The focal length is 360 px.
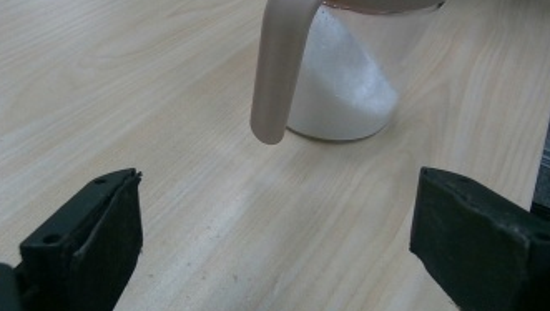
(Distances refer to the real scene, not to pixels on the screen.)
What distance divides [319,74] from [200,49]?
110mm

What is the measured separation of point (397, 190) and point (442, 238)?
0.10 meters

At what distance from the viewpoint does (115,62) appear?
0.23 metres

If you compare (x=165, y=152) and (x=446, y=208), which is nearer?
(x=446, y=208)

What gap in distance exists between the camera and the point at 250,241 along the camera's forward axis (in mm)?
156

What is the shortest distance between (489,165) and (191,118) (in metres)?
0.17

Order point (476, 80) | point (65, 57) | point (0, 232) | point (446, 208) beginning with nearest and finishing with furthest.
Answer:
point (446, 208), point (0, 232), point (65, 57), point (476, 80)

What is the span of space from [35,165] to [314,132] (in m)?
0.14

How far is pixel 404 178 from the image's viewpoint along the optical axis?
19.0cm

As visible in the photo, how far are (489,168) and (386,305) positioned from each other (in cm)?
10.5

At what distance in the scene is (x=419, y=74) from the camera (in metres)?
0.26

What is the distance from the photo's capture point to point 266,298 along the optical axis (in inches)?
5.53

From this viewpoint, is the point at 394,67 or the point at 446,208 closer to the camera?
the point at 446,208

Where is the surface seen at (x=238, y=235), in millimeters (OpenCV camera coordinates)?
(-16, 35, 157)

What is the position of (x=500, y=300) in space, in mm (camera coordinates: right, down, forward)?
(43, 28, 71)

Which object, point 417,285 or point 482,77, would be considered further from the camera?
point 482,77

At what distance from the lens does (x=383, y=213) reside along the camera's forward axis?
0.571 feet

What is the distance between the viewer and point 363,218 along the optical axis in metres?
0.17

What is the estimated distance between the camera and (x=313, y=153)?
195 mm

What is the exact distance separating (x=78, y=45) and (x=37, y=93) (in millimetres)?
53

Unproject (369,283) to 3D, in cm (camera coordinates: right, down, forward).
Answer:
(3.9, 5.3, 15.0)

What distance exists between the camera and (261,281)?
0.474 feet

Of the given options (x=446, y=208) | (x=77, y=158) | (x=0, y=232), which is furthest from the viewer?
(x=77, y=158)
